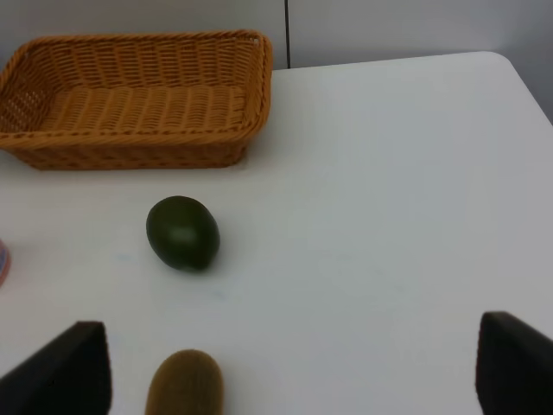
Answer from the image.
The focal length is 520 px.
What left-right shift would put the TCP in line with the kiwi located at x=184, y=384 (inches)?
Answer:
Left by 2.5 inches.
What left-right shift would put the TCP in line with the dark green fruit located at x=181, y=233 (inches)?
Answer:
Left by 3.2 inches.
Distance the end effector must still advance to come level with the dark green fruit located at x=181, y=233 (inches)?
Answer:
11.5 inches.
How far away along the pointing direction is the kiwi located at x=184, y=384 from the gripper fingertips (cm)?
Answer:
18.0 centimeters.
